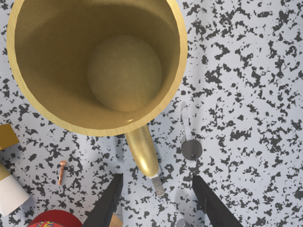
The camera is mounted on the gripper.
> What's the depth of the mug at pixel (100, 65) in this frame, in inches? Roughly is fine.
It's roughly 6 inches from the lens.
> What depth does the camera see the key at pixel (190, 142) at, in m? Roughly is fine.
It's about 0.15 metres away.
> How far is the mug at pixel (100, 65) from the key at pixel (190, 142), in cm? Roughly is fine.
Close to 11 centimetres.
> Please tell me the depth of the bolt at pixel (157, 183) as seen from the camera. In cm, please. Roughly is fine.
I'd estimate 15 centimetres.
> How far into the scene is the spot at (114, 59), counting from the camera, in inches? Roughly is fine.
6 inches from the camera.
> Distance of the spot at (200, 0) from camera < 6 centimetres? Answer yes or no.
no
